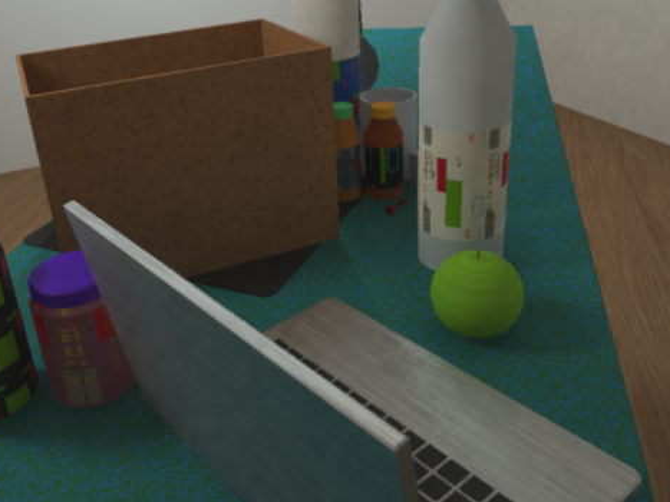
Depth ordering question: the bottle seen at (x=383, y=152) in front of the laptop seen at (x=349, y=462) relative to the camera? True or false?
false
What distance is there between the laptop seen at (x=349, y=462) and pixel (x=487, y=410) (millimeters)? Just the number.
264
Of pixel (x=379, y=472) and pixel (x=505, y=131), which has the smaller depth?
pixel (x=379, y=472)
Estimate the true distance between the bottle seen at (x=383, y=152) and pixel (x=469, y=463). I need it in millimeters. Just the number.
446
